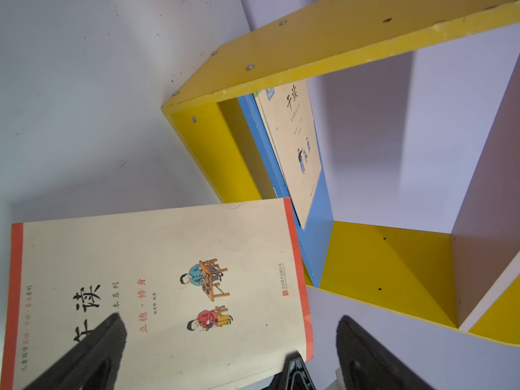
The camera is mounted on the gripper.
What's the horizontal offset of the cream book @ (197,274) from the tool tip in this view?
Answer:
Left by 3.1 centimetres.
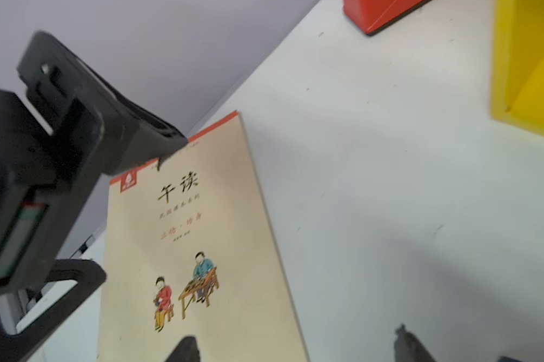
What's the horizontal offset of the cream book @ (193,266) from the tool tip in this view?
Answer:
Left by 8.6 centimetres.
